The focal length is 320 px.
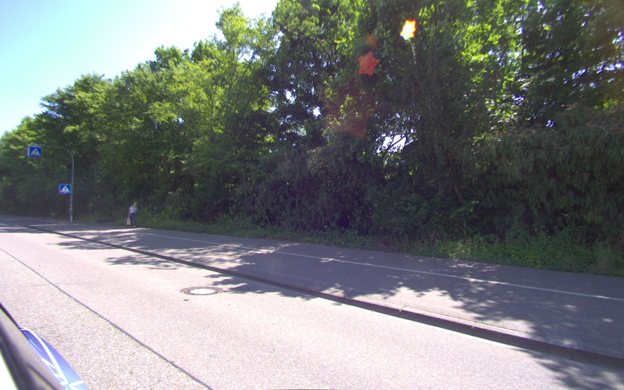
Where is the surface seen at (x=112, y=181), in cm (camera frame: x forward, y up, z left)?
(2818, 101, 1689)

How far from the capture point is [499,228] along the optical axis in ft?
31.2

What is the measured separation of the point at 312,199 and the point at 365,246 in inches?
165

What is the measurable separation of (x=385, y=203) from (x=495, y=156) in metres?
3.42

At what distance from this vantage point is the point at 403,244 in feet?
33.2

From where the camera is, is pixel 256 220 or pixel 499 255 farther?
pixel 256 220

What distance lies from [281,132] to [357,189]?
8.82 m

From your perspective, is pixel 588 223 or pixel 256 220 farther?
pixel 256 220

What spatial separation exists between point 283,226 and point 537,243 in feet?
32.5

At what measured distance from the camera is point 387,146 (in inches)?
482

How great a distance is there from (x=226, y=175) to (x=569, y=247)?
16.9 m

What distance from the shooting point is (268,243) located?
12350 mm

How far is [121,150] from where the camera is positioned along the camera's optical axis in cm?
2406

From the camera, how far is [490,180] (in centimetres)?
1048

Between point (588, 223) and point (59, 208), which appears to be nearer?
point (588, 223)

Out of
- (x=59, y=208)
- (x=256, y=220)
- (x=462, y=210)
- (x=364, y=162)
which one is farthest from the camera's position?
(x=59, y=208)

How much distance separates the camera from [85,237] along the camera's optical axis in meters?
16.0

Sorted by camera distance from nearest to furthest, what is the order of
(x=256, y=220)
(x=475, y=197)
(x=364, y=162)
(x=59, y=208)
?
(x=475, y=197)
(x=364, y=162)
(x=256, y=220)
(x=59, y=208)

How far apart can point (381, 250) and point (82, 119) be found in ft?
90.7

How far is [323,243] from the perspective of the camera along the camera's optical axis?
465 inches

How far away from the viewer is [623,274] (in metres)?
6.47

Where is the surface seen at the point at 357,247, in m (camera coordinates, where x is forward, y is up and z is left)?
(10.54, -1.69, -1.61)

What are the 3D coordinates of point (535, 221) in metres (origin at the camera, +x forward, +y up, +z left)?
(9.80, -0.81, -6.91)
